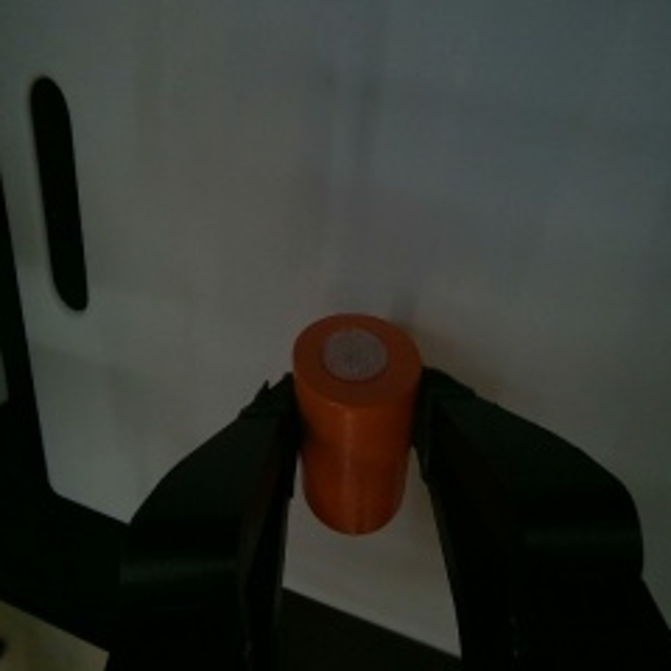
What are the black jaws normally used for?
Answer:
They are used to grasp and hold objects.
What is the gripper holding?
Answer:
An orange cylinder
Is the surface at column 43, row 563 farther from the camera than the surface at column 1, row 250, or is it the other way around?
Answer:
The surface at column 43, row 563.
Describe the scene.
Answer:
In a dimly lit view, two black gripper jaws hold a small orange cylinder with a pale round spot on its end. Behind it is a large white or grey board with rounded corners and a long dark slot near the left side. Dark areas are visible beyond the board's edges.
Estimate how far from the lens the orange carrot chunk near column 356, row 420 is. I need it in millimetres. A rough figure will do. Write numbers in words.
Answer:
One hundred twelve millimetres.
